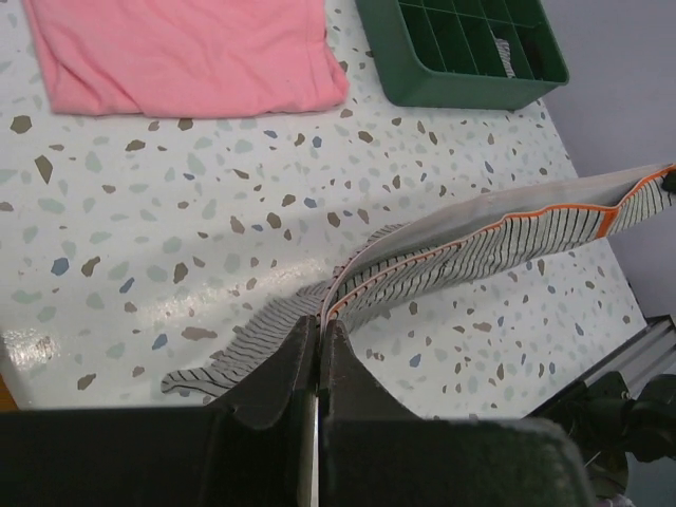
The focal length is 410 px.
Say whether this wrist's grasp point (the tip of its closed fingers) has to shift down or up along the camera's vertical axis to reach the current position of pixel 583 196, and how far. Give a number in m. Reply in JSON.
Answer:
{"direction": "up", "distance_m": 0.059}

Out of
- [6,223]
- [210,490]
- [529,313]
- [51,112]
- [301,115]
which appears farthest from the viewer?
[529,313]

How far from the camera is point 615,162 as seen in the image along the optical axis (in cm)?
70.6

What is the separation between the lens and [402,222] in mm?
517

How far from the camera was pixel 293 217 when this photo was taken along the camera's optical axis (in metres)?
0.453

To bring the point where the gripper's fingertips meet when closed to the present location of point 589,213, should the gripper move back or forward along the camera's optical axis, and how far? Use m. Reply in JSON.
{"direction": "forward", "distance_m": 0.086}

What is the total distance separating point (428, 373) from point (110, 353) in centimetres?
32.5

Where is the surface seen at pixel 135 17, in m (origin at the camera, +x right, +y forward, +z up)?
(-0.217, 0.423, 0.249)

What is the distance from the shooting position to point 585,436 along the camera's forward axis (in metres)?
0.513

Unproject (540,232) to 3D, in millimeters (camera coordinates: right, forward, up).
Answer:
(106, 223, 13)

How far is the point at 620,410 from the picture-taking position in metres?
0.491

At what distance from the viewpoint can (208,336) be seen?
0.382 meters

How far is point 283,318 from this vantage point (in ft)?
1.360

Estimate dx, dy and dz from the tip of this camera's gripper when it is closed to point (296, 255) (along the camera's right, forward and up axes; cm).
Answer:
(-4.4, 29.4, 2.6)

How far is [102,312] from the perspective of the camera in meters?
0.350

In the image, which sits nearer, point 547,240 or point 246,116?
point 547,240

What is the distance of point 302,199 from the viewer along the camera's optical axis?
465mm

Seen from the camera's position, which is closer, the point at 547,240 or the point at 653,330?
the point at 547,240

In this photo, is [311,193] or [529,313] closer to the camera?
[311,193]

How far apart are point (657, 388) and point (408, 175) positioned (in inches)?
15.20

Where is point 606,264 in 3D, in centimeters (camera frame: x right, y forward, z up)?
(43.8, 68.2, -1.3)

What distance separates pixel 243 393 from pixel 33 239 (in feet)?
1.178

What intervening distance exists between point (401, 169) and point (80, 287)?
0.384 meters

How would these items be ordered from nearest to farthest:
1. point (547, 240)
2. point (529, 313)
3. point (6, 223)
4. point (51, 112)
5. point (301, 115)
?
point (547, 240) < point (6, 223) < point (51, 112) < point (301, 115) < point (529, 313)

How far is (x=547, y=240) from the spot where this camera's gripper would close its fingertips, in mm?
148

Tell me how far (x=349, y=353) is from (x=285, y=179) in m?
0.380

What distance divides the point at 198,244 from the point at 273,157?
132 millimetres
